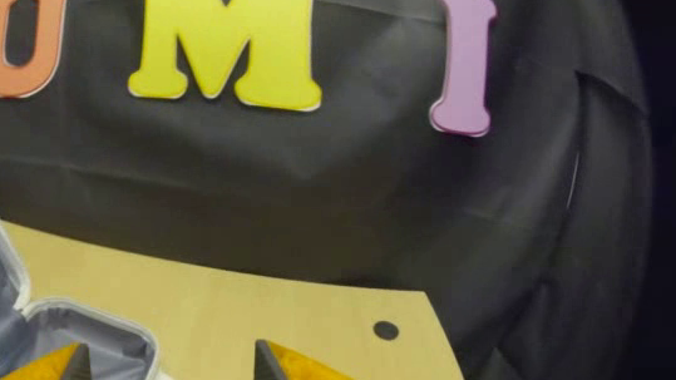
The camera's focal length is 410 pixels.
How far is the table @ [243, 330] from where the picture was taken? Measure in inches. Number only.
24.4
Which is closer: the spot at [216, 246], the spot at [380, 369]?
spot at [380, 369]
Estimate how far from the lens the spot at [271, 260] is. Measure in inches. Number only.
32.3
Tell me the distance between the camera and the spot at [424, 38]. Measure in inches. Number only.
27.8
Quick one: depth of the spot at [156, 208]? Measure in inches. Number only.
30.4
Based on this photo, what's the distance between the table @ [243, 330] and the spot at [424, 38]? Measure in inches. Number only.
25.6
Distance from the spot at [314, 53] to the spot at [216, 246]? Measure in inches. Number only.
18.5
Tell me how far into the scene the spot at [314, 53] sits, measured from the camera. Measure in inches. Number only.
27.9
